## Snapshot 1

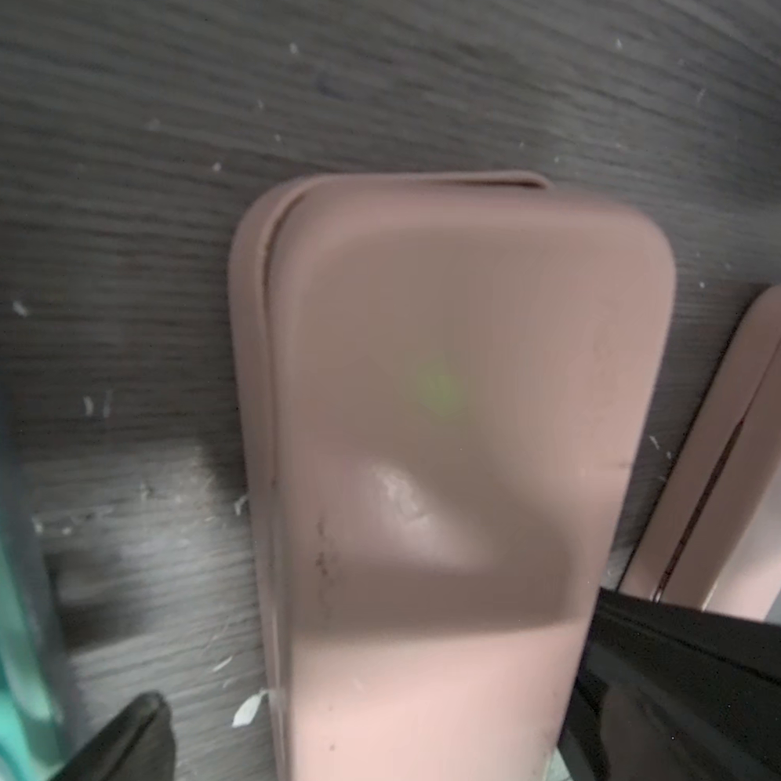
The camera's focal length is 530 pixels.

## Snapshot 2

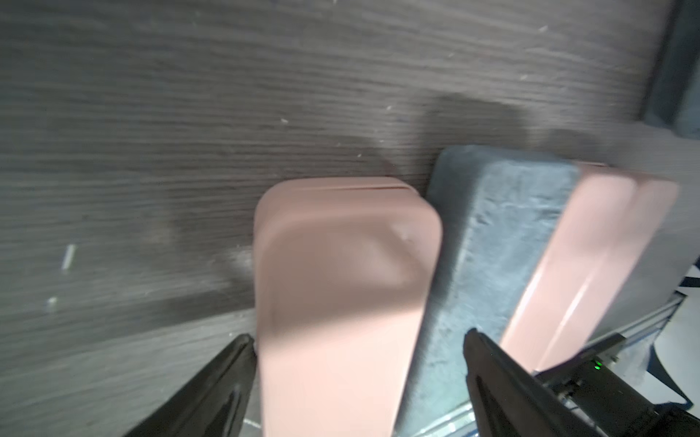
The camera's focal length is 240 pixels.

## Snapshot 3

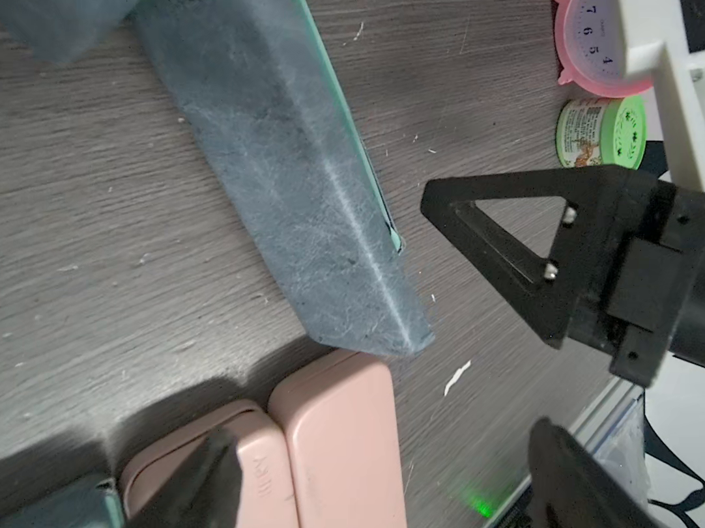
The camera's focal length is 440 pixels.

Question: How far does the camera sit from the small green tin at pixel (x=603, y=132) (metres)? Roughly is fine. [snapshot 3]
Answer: About 0.37 m

